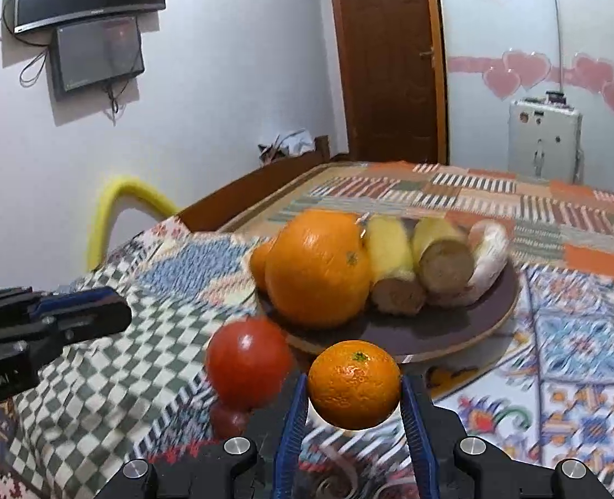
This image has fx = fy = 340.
Q1. I need to know which is nearer the camera, the surface at column 543, row 394 or the surface at column 344, row 46.
(1) the surface at column 543, row 394
(2) the surface at column 344, row 46
A1. (1)

Q2. How far off is the surface at column 442, row 54 from whoever took this picture?
(1) 166 centimeters
(2) 76 centimeters
A2. (1)

Q3. Please report how much more distance separates the camera from the surface at column 159, row 250 than from the surface at column 286, row 255.
(1) 49 centimeters
(2) 25 centimeters
(3) 97 centimeters
A3. (2)

Q4. I want to know how far the surface at column 478, row 405 is from the camera.
(1) 29 centimeters
(2) 8 centimeters
(3) 15 centimeters
(4) 4 centimeters
A4. (3)

Q5. distance from the surface at column 159, row 250 to the surface at column 344, row 46?
(1) 273 centimeters
(2) 544 centimeters
A5. (1)

Q6. How far does the camera sit from the surface at column 236, row 477?
(1) 3 centimeters
(2) 13 centimeters
(3) 6 centimeters
A6. (3)

